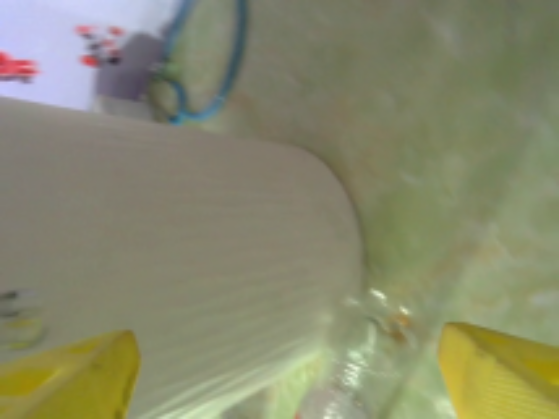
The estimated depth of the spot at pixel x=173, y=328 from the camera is 0.166 meters.
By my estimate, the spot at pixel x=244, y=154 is 0.244 meters from the camera.
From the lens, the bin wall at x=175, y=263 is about 0.172 meters away.
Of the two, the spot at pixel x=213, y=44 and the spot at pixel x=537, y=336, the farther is the spot at pixel x=213, y=44.
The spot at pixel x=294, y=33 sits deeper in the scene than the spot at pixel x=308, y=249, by 0.096 meters.
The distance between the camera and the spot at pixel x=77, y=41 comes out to 0.552 meters.
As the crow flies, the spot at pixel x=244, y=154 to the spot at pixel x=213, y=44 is 0.293 meters.
